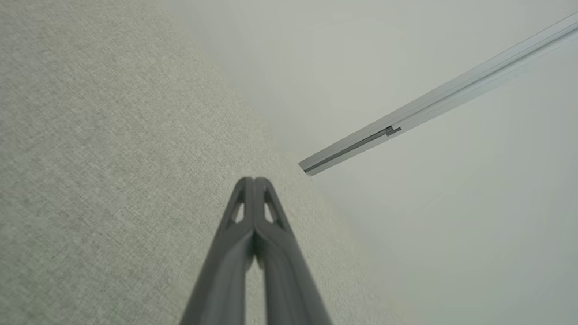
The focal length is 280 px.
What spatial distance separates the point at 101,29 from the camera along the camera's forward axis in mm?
219

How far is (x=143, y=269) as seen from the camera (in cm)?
15.5

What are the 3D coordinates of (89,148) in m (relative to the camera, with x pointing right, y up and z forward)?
(-0.121, 0.008, 0.161)

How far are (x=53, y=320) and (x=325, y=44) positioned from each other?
2.069 ft

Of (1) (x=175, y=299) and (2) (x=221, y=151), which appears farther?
(2) (x=221, y=151)

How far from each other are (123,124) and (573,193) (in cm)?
93.3

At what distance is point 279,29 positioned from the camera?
61.5cm

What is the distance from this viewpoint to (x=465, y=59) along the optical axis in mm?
614

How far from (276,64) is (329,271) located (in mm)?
481

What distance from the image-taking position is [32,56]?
158 mm

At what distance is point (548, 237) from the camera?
794mm

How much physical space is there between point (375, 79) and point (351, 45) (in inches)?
3.68

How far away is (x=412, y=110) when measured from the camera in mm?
677

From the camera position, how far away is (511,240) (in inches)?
32.31

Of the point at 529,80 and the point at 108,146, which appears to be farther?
the point at 529,80

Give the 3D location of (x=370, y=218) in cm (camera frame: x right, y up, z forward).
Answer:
(23.2, -16.1, 84.1)

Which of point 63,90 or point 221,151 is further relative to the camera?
point 221,151

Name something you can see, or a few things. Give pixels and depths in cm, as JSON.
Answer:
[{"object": "slanting grey rail", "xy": [462, 91], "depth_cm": 64.6}]
